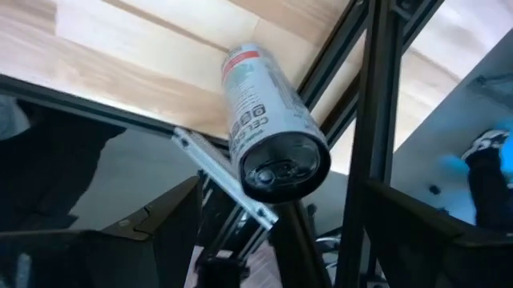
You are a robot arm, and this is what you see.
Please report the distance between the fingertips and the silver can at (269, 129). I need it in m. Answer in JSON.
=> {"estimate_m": 0.033}
